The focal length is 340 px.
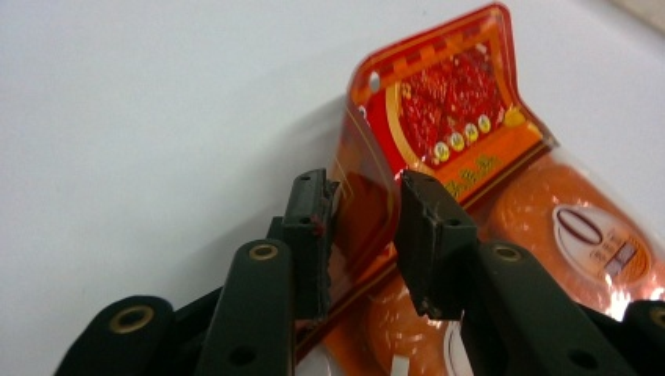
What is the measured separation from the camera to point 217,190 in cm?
15.1

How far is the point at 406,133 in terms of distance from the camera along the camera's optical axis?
0.555 ft

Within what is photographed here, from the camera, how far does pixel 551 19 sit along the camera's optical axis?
27.4cm

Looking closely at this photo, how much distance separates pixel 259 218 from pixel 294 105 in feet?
0.226

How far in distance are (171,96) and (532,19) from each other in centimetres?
27.4

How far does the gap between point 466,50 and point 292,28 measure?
0.107 metres

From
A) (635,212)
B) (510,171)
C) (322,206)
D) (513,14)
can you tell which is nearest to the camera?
(322,206)

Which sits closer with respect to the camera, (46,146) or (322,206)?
(322,206)

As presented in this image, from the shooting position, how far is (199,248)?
13.7cm

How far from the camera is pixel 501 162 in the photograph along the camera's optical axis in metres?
0.168

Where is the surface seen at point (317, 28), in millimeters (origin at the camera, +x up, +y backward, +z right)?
(103, -220, -10)

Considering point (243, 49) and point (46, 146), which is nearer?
point (46, 146)

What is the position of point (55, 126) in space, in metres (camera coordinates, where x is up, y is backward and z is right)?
(0.028, -0.154, -0.126)

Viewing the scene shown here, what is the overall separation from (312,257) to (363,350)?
6.0cm

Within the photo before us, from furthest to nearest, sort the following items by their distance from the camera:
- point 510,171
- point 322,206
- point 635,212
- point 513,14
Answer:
1. point 513,14
2. point 635,212
3. point 510,171
4. point 322,206

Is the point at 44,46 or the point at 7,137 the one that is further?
the point at 44,46

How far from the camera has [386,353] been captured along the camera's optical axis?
11.7 centimetres

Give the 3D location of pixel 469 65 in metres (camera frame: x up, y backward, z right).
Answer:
(0.069, -0.191, 0.077)

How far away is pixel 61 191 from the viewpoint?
13.9 centimetres

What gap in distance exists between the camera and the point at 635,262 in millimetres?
142

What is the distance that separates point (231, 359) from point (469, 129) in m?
0.166

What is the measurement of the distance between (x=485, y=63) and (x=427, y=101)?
0.050 metres

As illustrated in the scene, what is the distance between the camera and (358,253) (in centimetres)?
10.4
